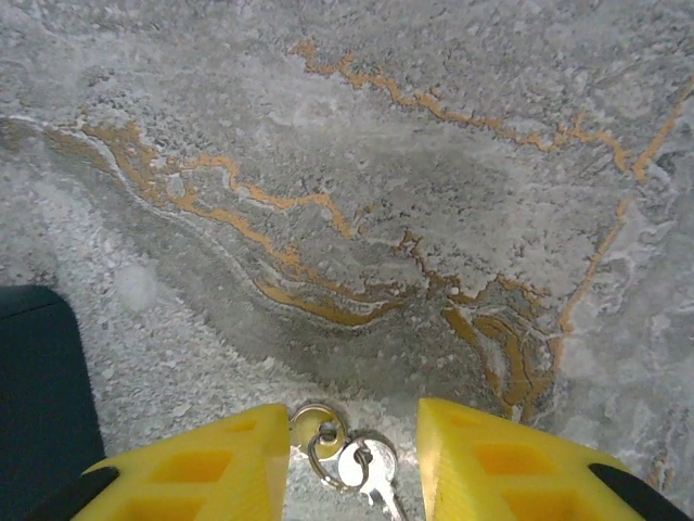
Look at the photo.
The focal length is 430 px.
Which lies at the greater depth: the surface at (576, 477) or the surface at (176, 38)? surface at (176, 38)
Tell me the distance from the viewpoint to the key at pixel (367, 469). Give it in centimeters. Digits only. 10.5
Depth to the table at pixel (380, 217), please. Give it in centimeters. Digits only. 9.3
